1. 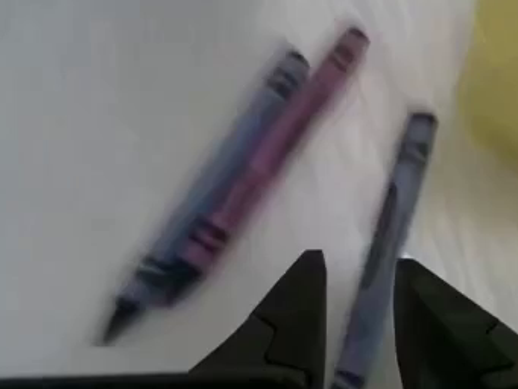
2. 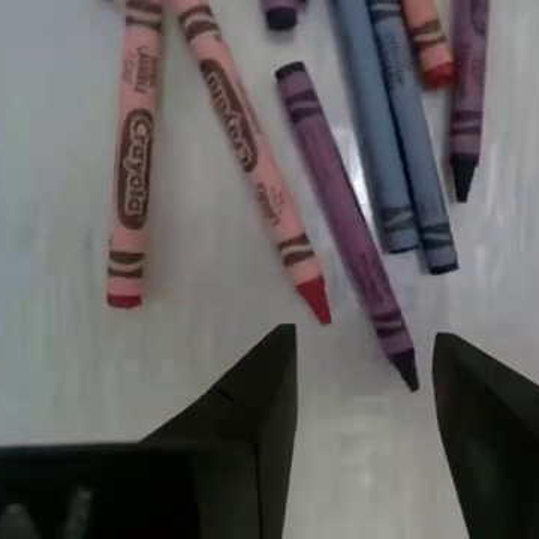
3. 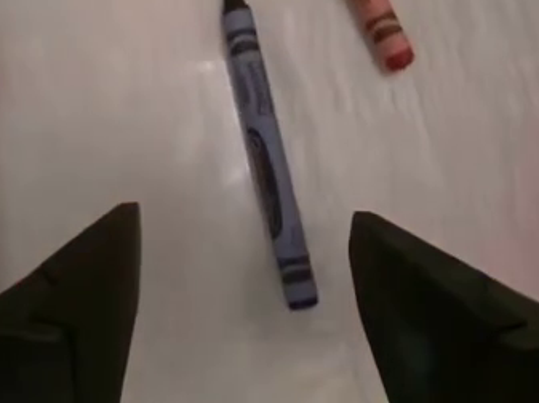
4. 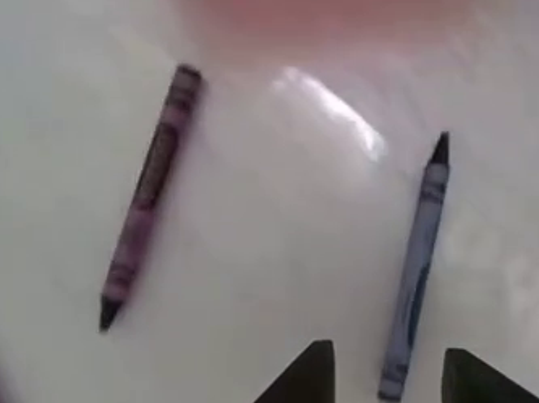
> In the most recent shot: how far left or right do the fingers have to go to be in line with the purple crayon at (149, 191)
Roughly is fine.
7 centimetres left
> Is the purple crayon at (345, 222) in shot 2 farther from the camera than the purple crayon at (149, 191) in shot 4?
no
